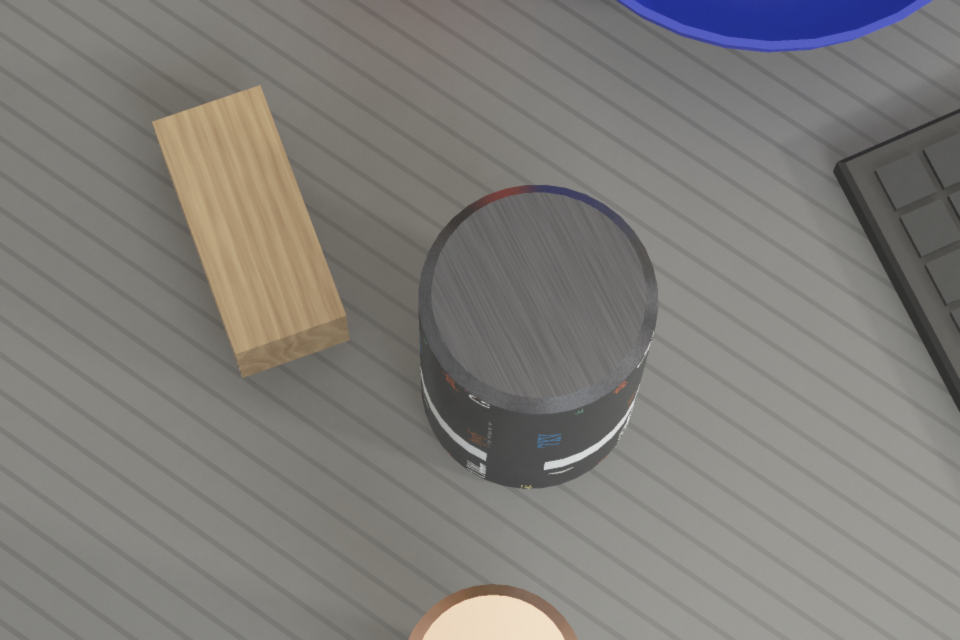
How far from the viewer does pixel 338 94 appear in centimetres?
92.0

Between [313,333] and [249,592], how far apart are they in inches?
3.56

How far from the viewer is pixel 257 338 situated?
86.2 centimetres

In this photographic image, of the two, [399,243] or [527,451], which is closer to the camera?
[527,451]

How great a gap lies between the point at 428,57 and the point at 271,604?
0.677ft

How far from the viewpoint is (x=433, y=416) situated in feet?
2.81

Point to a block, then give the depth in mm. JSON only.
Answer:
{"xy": [252, 231], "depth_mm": 873}

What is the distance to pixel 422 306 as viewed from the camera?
2.577 feet

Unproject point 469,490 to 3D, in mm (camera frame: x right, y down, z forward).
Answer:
(-4, 59, 879)

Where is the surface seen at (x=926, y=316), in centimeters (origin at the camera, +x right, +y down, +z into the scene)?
(15.4, -0.1, 88.4)

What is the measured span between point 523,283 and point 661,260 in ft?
0.42

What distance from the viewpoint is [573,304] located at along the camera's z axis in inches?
30.83

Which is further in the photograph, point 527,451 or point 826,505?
point 826,505

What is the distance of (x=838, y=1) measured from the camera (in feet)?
3.01

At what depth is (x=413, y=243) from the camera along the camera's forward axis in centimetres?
90.4

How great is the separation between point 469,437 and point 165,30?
8.03 inches

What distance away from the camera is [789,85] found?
3.028 ft
